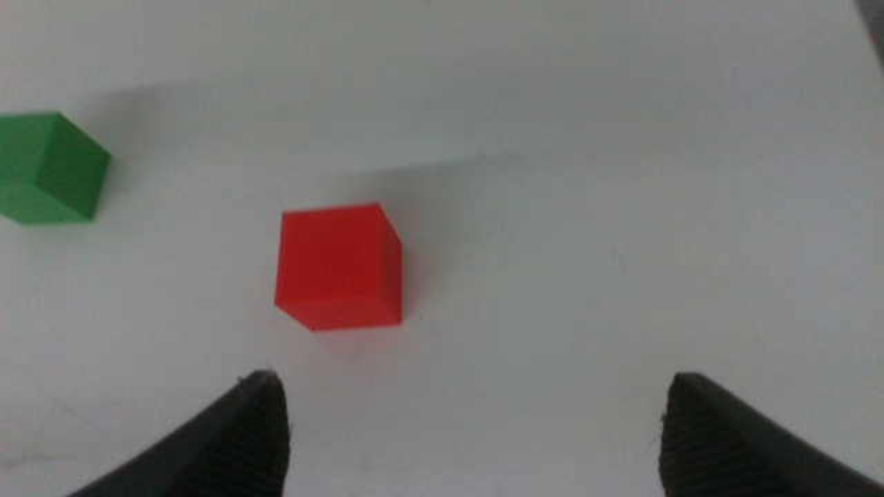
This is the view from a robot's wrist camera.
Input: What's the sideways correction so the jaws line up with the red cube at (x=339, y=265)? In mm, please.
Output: 55 millimetres left
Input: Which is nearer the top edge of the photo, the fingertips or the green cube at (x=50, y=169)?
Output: the green cube at (x=50, y=169)
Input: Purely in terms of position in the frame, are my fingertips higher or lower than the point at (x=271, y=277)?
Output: lower
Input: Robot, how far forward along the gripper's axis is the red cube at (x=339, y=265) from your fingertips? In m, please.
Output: 0.173 metres
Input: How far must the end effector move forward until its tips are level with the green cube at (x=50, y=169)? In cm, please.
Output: 25.3 centimetres
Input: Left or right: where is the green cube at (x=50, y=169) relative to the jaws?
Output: left
